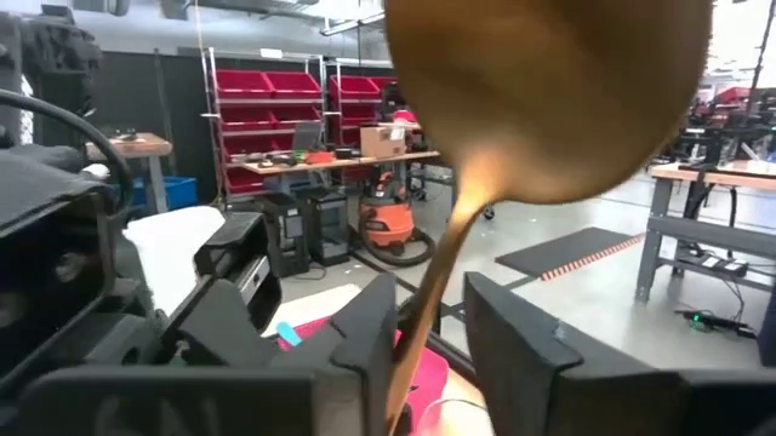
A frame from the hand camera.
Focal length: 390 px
does the handle seen at (423, 327) fall within 6 centimeters of gripper tips
Reply YES or NO. Answer: YES
